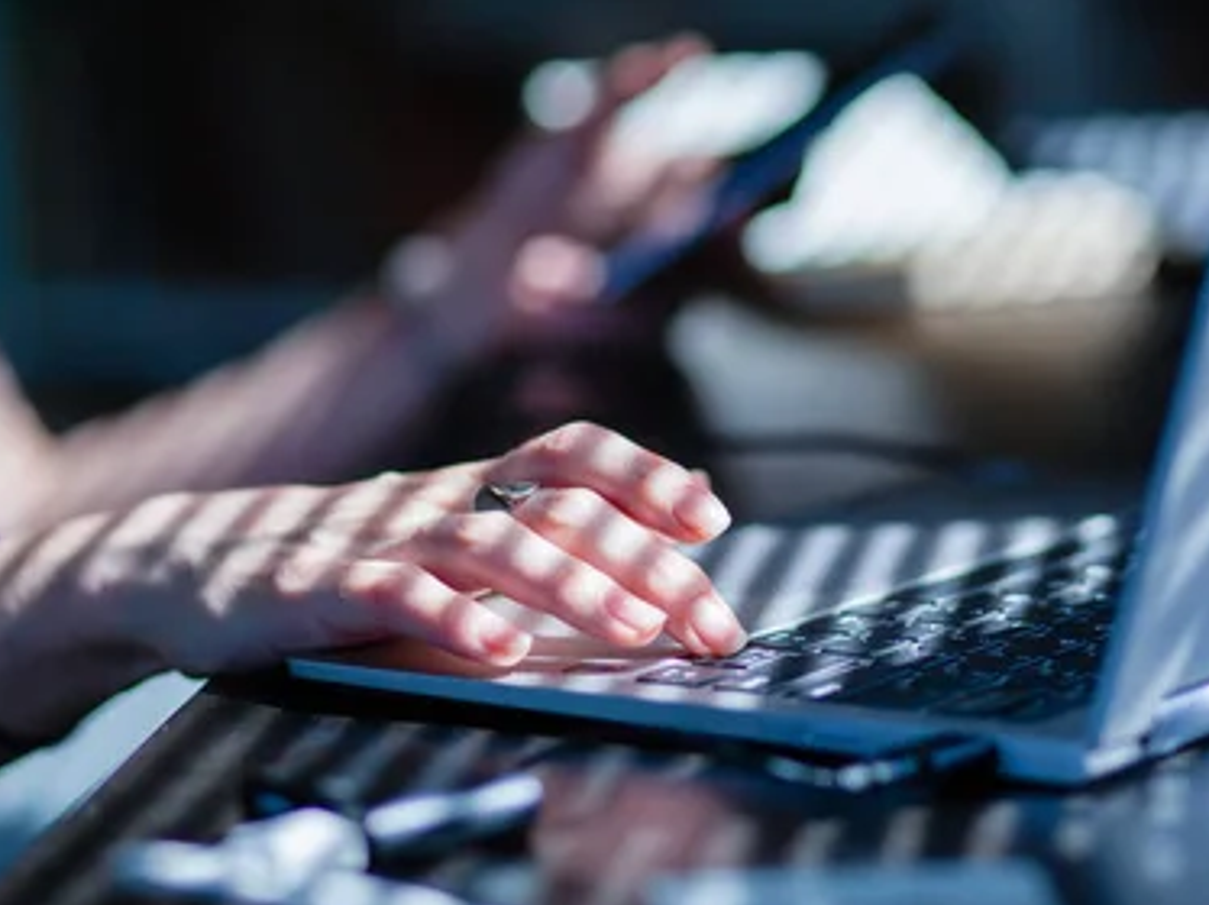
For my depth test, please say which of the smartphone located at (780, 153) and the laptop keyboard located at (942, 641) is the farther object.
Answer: the smartphone
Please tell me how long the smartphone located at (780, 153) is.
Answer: 15.3 cm
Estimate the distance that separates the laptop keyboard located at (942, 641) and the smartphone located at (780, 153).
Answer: 44.4 cm
